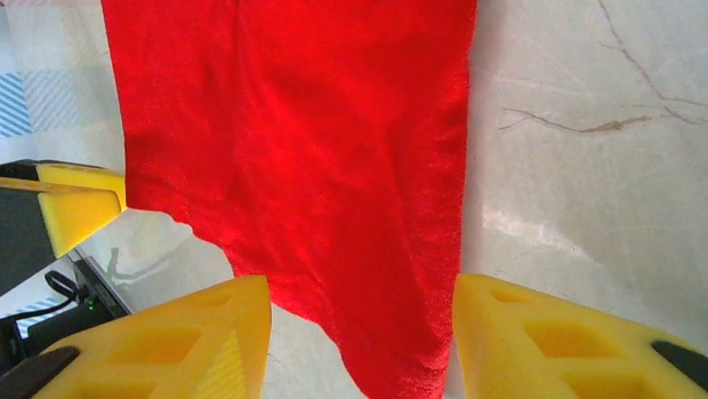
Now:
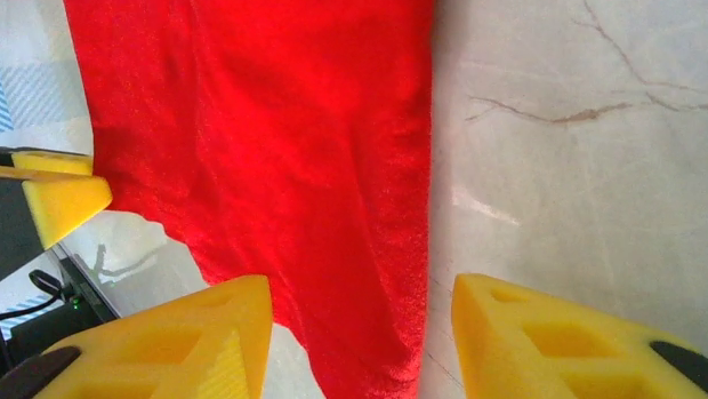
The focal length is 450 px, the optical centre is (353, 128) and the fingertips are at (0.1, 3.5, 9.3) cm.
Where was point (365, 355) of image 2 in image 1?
[397, 345]
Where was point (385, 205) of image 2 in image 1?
[422, 205]
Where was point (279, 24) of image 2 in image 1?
[325, 39]
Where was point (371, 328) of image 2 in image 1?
[404, 320]
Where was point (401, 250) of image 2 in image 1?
[436, 247]
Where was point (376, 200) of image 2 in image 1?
[413, 201]
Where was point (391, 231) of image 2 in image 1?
[427, 229]
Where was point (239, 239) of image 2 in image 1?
[272, 238]
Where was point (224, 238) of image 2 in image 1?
[258, 237]
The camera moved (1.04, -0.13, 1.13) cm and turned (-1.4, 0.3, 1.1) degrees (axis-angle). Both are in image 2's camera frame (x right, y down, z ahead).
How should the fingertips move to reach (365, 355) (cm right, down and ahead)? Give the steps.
Same point in image 1: (397, 345)
Lens distortion: small
Corrected for the turn = (397, 345) rotated by (1.4, -0.3, -1.1) degrees = (398, 331)
Parallax in x = 398 - 365 = 33 px
Pixels from centre = 398 - 353 = 45 px
Depth = (focal length * move right - pixels from centre * move ahead) / parallax = (450 * 1.04 - 45 * 1.13) / 33 = (468 - 50.85) / 33 = 417.15 / 33 = 12.6 cm
Right of the camera = (x - centre x) * depth / focal length = (365 - 353) * 12.6 / 450 = 0.3 cm
Down from the camera = (y - centre y) * depth / focal length = (355 - 128) * 12.6 / 450 = 6.4 cm
From the fingertips = (right, down, depth) - fingertips = (0.3, 6.4, 12.6) - (0.1, 3.5, 9.3) = (0.2, 2.9, 3.3) cm
Would the fingertips close on that exact spot? no
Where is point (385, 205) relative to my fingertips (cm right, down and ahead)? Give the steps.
Same point in image 1: (422, 205)
Lens distortion: small
Corrected for the turn = (422, 205) rotated by (1.4, -0.3, -1.1) degrees = (421, 192)
Parallax in x = 421 - 385 = 36 px
Pixels from centre = 421 - 353 = 68 px
Depth = (focal length * move right - pixels from centre * move ahead) / parallax = (450 * 1.04 - 68 * 1.13) / 36 = (468 - 76.84) / 36 = 391.16 / 36 = 10.9 cm
Right of the camera = (x - centre x) * depth / focal length = (385 - 353) * 10.9 / 450 = 0.8 cm
Down from the camera = (y - centre y) * depth / focal length = (205 - 128) * 10.9 / 450 = 1.9 cm
From the fingertips = (right, down, depth) - fingertips = (0.8, 1.9, 10.9) - (0.1, 3.5, 9.3) = (0.7, -1.6, 1.6) cm
Would the fingertips close on that exact spot? no
